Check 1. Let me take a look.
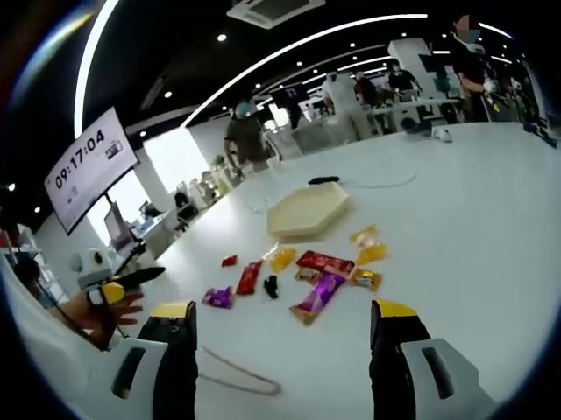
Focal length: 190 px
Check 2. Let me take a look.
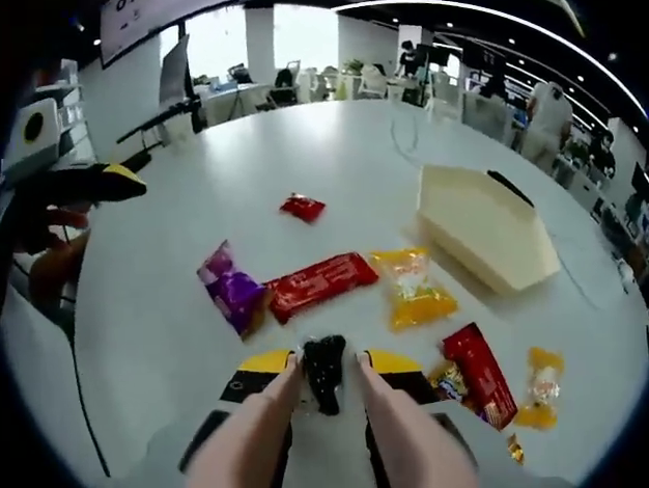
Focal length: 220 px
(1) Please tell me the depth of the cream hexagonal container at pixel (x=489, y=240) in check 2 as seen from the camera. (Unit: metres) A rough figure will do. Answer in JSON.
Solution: {"value_m": 0.2}
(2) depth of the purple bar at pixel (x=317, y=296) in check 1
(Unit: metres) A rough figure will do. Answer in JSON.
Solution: {"value_m": 0.2}
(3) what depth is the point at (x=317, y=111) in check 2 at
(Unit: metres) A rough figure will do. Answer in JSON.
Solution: {"value_m": 0.6}
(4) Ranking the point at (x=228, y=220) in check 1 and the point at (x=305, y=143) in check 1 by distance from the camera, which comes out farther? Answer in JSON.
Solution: {"value": "point at (x=305, y=143) in check 1"}
